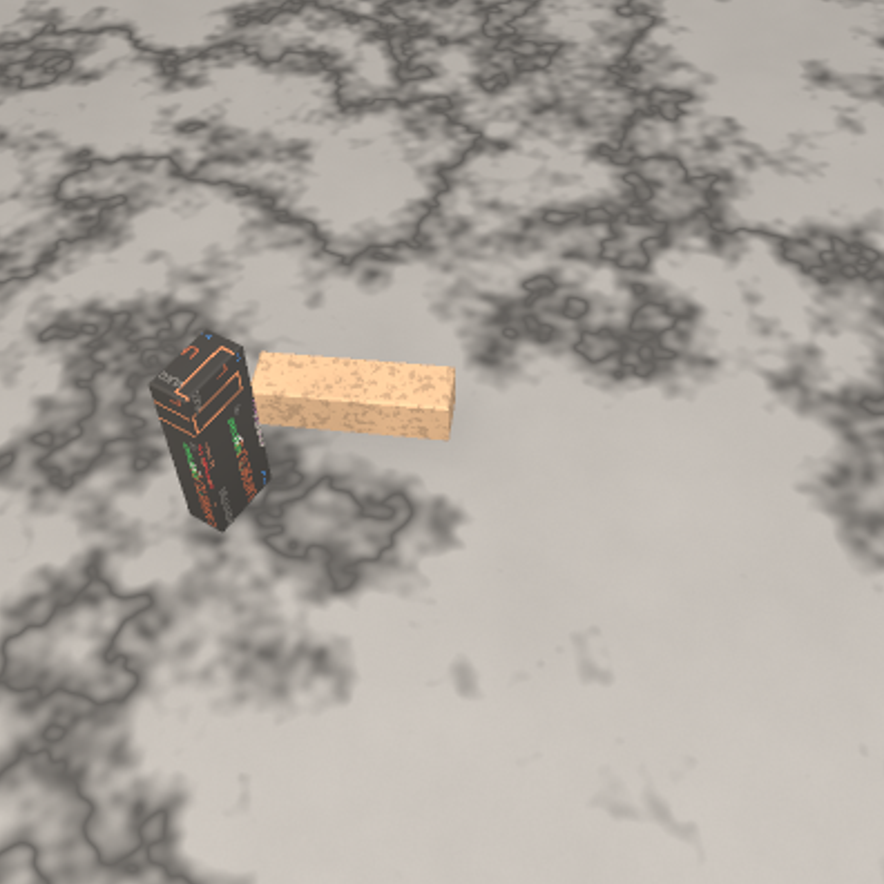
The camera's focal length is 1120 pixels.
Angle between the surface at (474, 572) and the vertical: 90 deg
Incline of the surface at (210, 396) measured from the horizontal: 89 deg
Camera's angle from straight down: 39 deg
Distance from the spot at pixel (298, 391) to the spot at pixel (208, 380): 0.06 meters
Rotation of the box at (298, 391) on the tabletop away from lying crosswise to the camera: 7 deg
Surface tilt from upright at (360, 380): 90 deg
